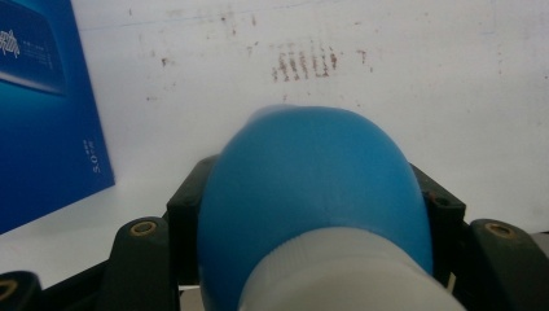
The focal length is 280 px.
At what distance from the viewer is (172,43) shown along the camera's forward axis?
29.3 centimetres

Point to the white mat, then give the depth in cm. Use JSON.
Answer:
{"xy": [455, 97], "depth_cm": 32.5}

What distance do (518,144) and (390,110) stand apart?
17.0 centimetres

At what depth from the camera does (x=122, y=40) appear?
288 mm

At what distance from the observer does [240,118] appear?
0.31 m

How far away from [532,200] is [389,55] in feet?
0.86

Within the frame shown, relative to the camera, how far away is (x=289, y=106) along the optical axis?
31.0 centimetres

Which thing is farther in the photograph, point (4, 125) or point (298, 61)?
point (298, 61)

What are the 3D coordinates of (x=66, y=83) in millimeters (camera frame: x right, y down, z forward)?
(-187, -65, 250)

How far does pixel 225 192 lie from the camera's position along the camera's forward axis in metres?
0.08

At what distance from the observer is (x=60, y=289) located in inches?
2.47

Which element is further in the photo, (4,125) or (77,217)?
(77,217)

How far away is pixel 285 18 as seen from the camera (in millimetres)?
298

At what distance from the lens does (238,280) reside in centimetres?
6.7

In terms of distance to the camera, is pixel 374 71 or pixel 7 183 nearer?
pixel 7 183

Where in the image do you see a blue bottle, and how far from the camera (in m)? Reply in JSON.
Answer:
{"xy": [311, 195], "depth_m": 0.069}

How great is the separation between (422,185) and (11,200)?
233 millimetres

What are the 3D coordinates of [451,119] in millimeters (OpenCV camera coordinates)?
(207, -42, 328)

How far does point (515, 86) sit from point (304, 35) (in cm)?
25.8
